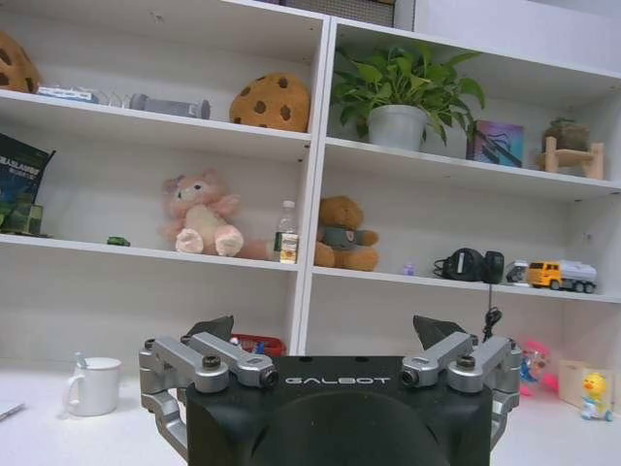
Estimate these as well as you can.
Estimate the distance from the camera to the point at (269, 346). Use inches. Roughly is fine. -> Approx. 45 in.
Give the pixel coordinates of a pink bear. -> (201, 216)
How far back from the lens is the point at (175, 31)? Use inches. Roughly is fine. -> Approx. 44 in.
